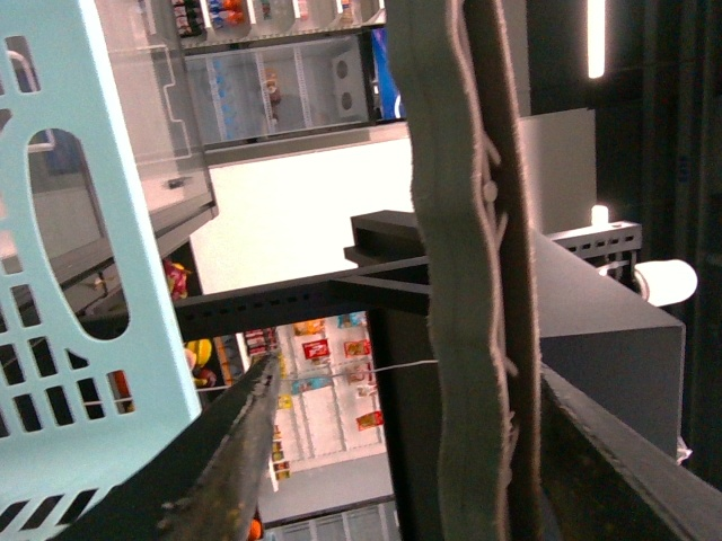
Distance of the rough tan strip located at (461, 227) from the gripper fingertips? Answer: About 4.5 cm from the rough tan strip located at (461, 227).
